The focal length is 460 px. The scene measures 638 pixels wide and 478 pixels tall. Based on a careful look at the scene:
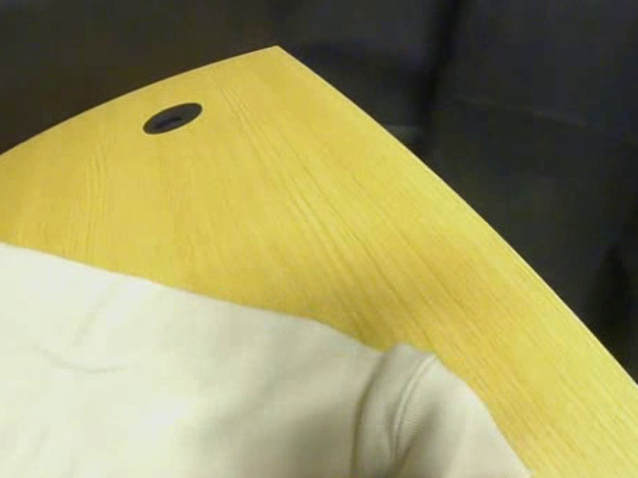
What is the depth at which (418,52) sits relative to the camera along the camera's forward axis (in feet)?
1.706

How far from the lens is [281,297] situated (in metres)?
0.222

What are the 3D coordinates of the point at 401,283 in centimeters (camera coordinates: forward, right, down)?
(21.8, 4.0, 2.5)

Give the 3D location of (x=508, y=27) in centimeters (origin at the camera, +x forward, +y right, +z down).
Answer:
(41.6, 18.9, -27.5)

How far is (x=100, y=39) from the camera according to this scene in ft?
1.352

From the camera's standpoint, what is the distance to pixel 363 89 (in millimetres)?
568

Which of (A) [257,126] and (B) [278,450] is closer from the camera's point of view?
(B) [278,450]

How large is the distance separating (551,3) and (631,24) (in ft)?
0.283

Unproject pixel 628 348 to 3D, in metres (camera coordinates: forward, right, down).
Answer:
(0.488, 0.416, 0.155)

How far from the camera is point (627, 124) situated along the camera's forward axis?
1.299ft

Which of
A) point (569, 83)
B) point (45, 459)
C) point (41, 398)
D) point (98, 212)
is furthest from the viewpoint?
point (569, 83)

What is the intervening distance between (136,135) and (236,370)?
0.299 m

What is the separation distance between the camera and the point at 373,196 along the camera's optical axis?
0.894ft

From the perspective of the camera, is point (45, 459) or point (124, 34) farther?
point (124, 34)

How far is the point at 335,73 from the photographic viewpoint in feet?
1.821

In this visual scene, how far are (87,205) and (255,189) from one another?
135mm

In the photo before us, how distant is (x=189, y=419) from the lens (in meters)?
0.167

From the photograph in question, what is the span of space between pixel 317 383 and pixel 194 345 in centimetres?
6.5

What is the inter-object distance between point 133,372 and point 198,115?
11.15 inches

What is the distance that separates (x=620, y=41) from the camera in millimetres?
349

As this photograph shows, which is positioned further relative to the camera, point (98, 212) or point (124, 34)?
point (124, 34)

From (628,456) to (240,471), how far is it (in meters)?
0.155

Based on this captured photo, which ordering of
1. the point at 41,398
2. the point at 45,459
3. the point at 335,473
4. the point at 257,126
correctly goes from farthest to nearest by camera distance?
the point at 257,126, the point at 41,398, the point at 45,459, the point at 335,473
